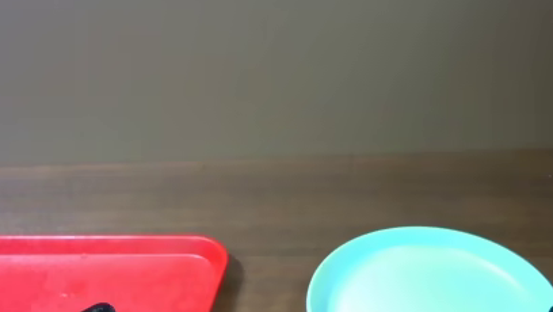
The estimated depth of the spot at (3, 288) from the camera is 0.415 m.
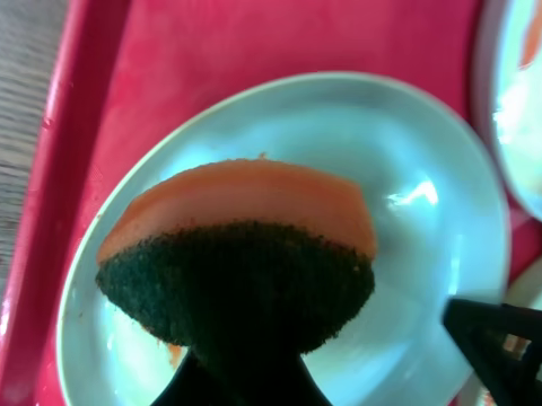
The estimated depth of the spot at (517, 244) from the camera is 0.204 m.
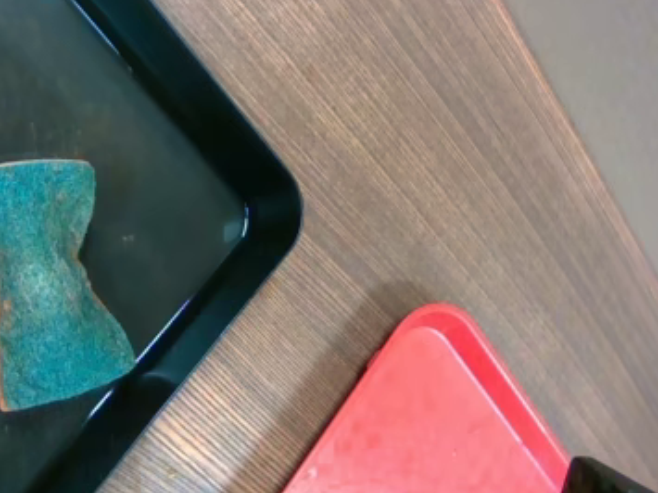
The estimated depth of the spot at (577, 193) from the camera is 0.498 m.
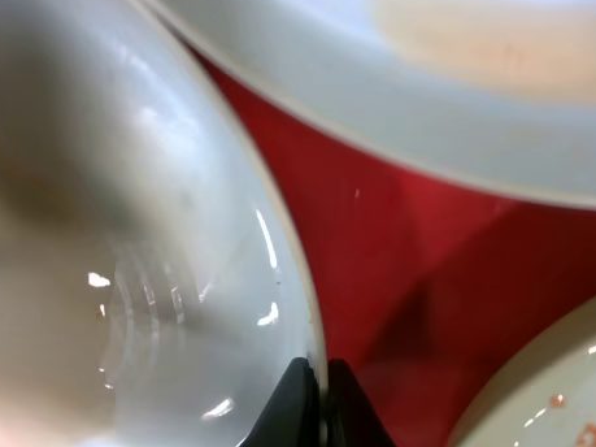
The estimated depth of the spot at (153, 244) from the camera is 0.089 m.
